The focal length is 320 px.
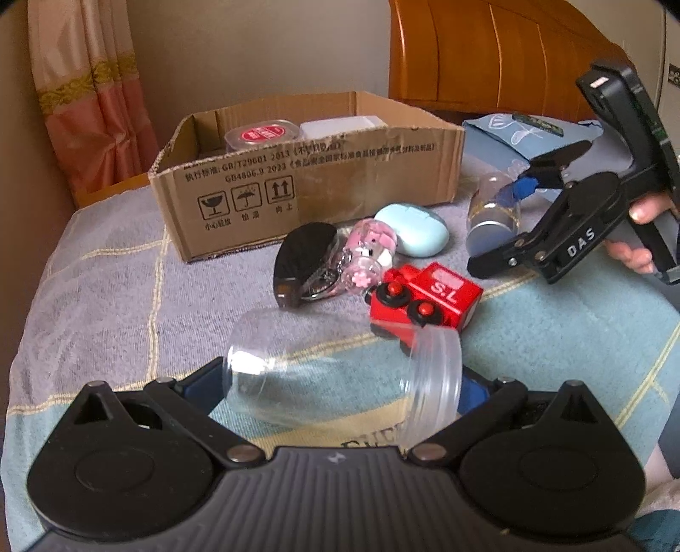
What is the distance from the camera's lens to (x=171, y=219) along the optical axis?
0.650 ft

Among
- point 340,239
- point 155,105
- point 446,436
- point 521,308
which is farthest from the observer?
point 155,105

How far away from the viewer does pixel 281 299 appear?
176mm

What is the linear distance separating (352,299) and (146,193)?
29.3 centimetres

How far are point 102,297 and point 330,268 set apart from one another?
0.589ft

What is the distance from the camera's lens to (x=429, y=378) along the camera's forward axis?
0.11m

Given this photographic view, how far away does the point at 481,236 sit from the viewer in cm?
20.1

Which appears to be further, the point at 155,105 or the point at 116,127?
the point at 155,105

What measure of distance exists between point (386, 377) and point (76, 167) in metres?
0.76

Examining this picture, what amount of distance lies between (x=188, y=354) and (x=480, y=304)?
0.612 ft

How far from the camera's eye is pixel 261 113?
382 mm

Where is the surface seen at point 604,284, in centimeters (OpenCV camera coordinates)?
(23.6, -0.1, 20.4)

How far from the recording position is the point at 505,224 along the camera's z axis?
0.640ft

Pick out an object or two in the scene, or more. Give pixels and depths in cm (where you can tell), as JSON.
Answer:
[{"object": "clear empty jar", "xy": [340, 374]}, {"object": "mint oval case", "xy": [412, 229], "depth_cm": 22.2}, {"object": "red toy truck", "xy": [425, 297], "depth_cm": 16.4}, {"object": "pink keychain bottle", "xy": [368, 255], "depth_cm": 19.4}, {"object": "wooden headboard", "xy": [489, 55], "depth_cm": 71.3}, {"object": "curtain", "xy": [85, 85]}]

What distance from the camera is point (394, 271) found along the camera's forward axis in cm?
17.8

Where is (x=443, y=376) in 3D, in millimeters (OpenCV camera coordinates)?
(38, 33, 106)

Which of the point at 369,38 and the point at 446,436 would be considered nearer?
the point at 446,436

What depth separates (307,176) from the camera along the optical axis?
21.6 centimetres
